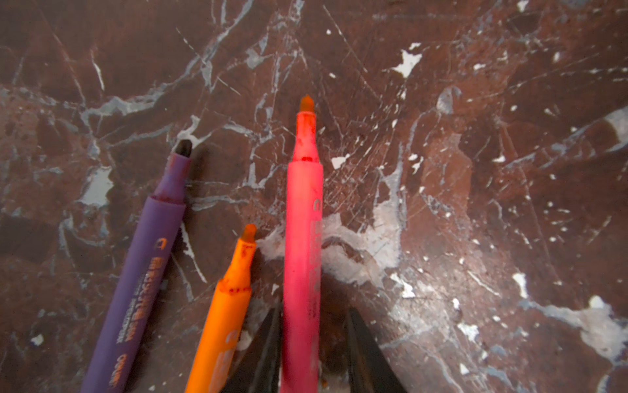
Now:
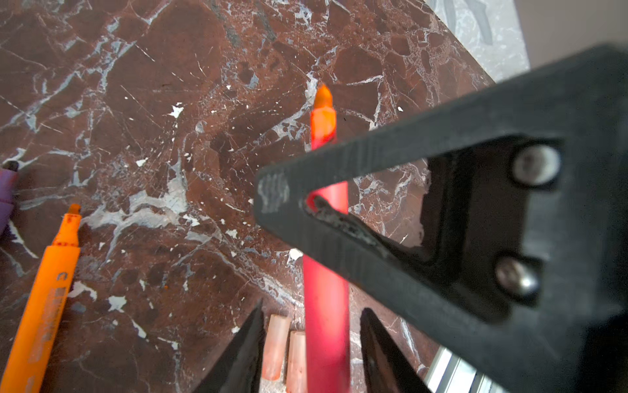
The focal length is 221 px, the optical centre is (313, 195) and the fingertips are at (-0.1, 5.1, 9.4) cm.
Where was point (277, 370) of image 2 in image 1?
out of view
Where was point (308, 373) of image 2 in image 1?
out of view
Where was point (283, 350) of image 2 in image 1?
out of view
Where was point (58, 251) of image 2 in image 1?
[229, 301]
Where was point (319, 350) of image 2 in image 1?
out of view
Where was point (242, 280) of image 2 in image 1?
out of view
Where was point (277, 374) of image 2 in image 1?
out of view
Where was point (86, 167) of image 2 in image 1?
[265, 159]
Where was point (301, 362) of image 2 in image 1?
out of view
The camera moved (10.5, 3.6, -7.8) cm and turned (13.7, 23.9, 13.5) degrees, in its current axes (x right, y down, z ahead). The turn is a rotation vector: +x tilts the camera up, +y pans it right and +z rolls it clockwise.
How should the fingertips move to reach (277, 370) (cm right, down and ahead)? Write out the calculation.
Same point in image 1: out of view, so can't triangulate
Estimated depth ≈ 15.6 cm
Right of the camera ≈ -2.5 cm
Down from the camera ≈ 11.6 cm
From the fingertips = (right, down, depth) − fingertips = (-2.5, 11.6, 15.6) − (-0.1, 5.1, 9.4) = (-2.4, 6.5, 6.2) cm
Between the fingers? no
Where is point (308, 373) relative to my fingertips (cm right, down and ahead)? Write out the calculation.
Same point in image 1: out of view, so can't triangulate
Estimated depth ≈ 8.0 cm
Right of the camera ≈ -0.2 cm
Down from the camera ≈ 6.1 cm
From the fingertips = (right, down, depth) − fingertips = (-0.2, 6.1, 8.0) − (-0.1, 5.1, 9.4) = (-0.1, 1.0, -1.4) cm
Between the fingers? yes
